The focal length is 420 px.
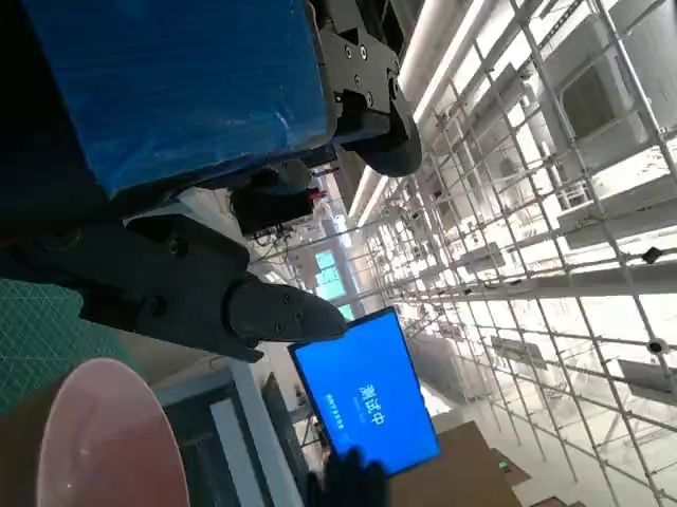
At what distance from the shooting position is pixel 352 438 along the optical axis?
1.23 metres

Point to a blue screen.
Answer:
(365,393)
